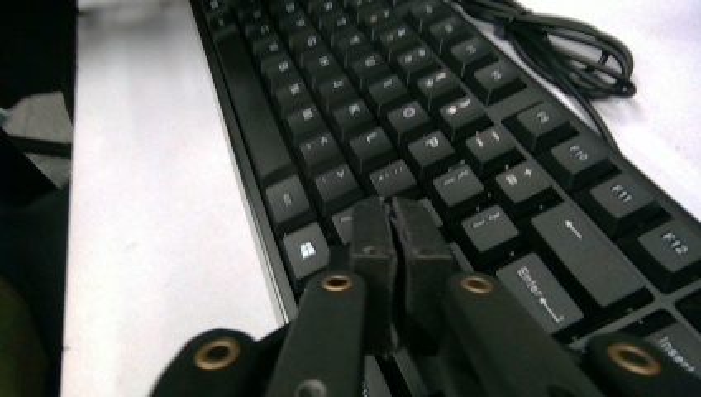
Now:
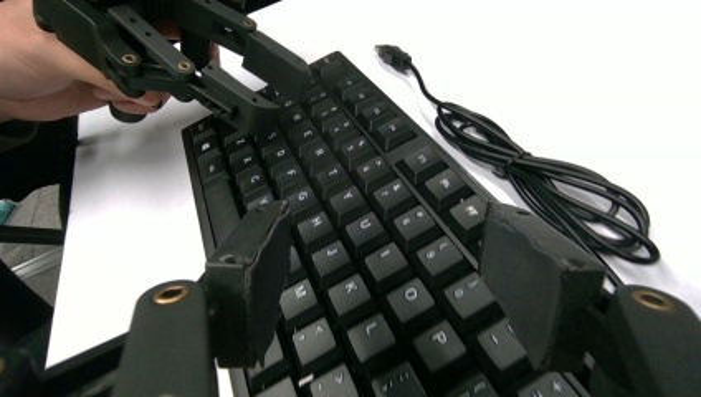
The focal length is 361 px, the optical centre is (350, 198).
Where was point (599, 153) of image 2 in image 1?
[597, 17]
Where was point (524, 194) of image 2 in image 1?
[521, 49]
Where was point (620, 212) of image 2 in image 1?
[609, 60]
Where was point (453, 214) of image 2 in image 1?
[453, 53]
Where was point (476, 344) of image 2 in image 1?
[464, 149]
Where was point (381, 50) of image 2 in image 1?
out of view
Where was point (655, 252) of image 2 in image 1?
[632, 87]
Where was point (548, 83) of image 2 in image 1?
out of view
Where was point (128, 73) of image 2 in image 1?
out of view
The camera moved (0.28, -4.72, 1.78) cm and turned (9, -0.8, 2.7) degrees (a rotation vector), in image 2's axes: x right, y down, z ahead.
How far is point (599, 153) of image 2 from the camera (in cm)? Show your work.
In image 1: (597, 17)
Lens distortion: small
Corrected for the turn = (597, 17) rotated by (-9, 0.8, -2.7) degrees = (581, 71)
Disparity in y = 71 - 153 = -82 px
Pixels from centre = 71 - 198 = -127 px
Depth = (focal length * move down - pixels from centre * move ahead) / disparity = (361 * (-4.72) - (-127) * 1.78) / (-82) = (-1703.92 - (-226.06)) / (-82) = -1477.86 / (-82) = 18.0 cm
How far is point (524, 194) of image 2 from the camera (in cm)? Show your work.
In image 1: (521, 49)
Lens distortion: small
Corrected for the turn = (521, 49) rotated by (-9, 0.8, -2.7) degrees = (513, 104)
Disparity in y = 104 - 194 = -90 px
Pixels from centre = 104 - 198 = -94 px
Depth = (focal length * move down - pixels from centre * move ahead) / disparity = (361 * (-4.72) - (-94) * 1.78) / (-90) = (-1703.92 - (-167.32)) / (-90) = -1536.6 / (-90) = 17.1 cm
